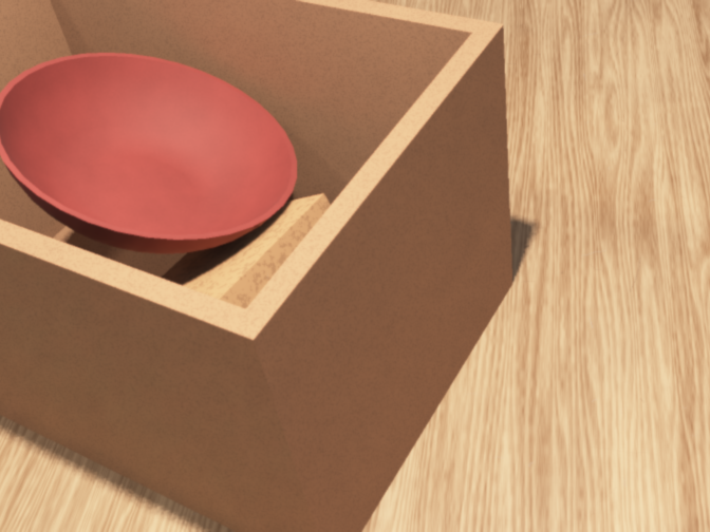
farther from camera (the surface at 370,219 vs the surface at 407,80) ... The surface at 407,80
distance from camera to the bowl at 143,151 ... 522mm
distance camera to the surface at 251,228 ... 453mm
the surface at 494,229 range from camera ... 499mm
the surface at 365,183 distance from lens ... 368mm
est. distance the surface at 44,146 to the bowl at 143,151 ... 54mm
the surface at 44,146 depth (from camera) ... 487mm
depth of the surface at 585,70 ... 685mm
